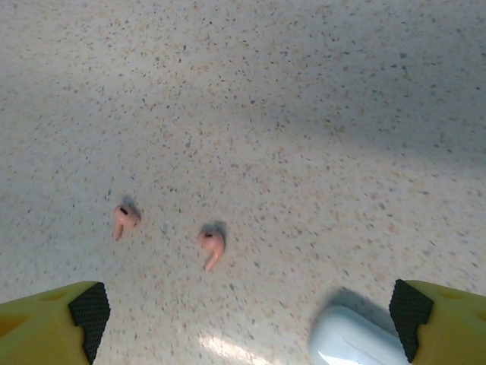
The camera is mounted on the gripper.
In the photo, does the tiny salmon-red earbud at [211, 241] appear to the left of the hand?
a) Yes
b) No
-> a
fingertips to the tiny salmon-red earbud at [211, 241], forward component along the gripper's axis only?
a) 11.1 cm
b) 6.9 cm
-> a
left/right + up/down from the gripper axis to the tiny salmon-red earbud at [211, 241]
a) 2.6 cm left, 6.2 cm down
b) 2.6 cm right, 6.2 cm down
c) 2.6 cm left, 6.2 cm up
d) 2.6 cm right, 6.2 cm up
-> a
